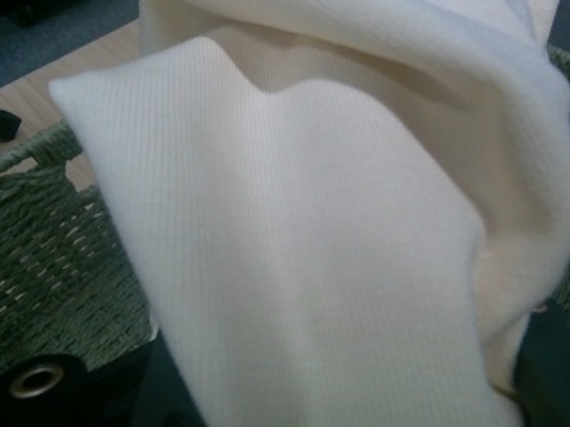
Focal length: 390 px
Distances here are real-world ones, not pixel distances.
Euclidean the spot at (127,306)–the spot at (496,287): 23.6 cm.
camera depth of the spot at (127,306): 24.9 cm.
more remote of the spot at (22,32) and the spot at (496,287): The spot at (22,32).
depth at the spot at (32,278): 22.2 cm.
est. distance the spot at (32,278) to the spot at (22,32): 140.0 cm.
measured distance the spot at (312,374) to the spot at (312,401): 0.4 cm.
